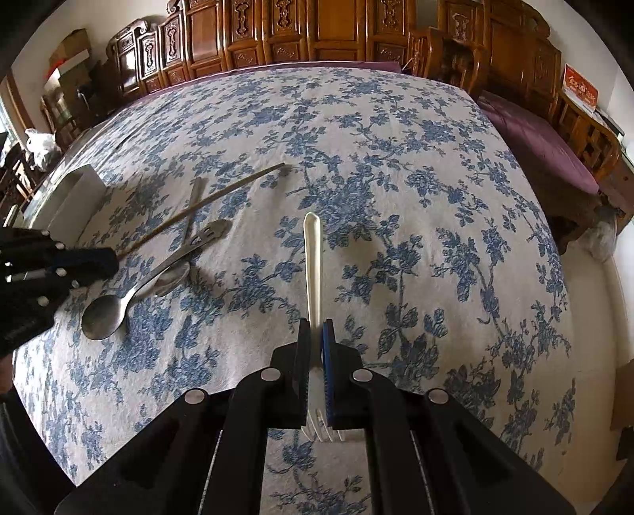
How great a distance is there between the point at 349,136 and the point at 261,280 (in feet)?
0.626

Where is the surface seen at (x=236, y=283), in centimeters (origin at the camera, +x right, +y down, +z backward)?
(-5.5, 1.1, -16.3)

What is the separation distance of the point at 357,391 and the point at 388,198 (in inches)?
6.41

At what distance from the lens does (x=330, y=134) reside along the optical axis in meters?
0.249

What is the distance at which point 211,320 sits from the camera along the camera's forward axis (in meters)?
0.150

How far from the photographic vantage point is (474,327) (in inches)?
5.31

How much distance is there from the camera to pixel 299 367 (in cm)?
8.5

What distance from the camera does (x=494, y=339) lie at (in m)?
0.128

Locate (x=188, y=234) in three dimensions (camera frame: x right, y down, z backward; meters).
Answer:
(-0.109, -0.029, -0.189)

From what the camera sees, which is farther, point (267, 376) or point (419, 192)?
point (419, 192)

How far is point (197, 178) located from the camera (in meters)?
0.228

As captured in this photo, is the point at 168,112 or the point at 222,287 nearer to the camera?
the point at 222,287

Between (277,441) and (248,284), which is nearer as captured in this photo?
(277,441)

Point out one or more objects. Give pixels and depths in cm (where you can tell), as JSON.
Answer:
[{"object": "spoon bowl", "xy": [105, 312]}, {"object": "purple-cushioned bench", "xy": [546, 146]}, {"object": "blue floral cloth", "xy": [396, 178], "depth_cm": 20.5}, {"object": "white plastic fork", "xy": [311, 258], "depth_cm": 14.7}]

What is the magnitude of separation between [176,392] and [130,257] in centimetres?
13.7

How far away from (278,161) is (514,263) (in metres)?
0.240

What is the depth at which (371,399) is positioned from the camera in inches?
2.68

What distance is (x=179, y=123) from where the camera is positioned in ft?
1.061
